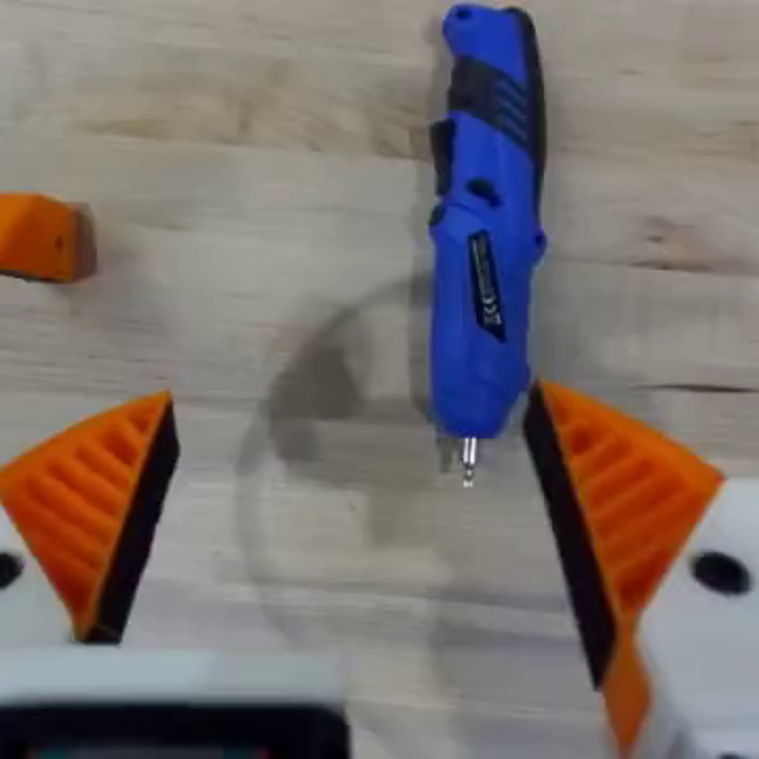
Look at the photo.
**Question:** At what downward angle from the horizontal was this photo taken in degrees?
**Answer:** 87 deg

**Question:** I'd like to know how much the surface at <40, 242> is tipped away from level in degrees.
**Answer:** 88 deg

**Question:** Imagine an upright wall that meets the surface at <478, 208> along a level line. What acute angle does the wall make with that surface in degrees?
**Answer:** 78 deg

